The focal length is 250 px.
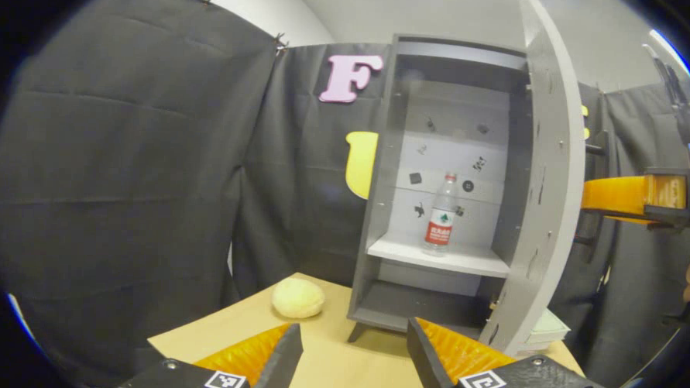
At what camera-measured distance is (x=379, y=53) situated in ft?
3.554

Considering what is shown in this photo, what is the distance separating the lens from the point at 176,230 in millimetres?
882

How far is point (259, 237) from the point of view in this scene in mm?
1179

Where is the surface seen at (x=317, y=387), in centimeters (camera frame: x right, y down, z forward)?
(-7.6, 53.2, 42.2)

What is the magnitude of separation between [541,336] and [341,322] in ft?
2.135

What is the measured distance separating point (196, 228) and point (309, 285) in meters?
0.611

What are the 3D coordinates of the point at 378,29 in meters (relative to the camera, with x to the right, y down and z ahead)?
(0.354, -2.168, 2.240)

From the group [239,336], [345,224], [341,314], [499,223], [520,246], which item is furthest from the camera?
[345,224]

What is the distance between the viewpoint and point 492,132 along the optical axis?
2.394ft

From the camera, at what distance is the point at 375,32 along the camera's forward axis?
228.7 cm

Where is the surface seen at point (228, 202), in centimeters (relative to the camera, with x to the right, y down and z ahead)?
(-57.7, 4.3, 112.5)

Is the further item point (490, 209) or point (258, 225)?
point (258, 225)

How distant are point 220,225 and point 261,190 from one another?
285 millimetres

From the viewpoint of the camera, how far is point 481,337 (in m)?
0.460

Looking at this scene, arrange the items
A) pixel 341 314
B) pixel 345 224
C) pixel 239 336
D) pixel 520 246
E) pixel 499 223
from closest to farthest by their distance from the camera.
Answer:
pixel 520 246 → pixel 239 336 → pixel 499 223 → pixel 341 314 → pixel 345 224

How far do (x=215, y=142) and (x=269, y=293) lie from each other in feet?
2.625

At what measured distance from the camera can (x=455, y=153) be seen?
2.561 feet

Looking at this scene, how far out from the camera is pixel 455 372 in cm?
7.5

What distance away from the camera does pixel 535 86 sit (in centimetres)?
39.9

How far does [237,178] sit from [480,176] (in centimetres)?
109.4

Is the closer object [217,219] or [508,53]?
[508,53]

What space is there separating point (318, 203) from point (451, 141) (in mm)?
633
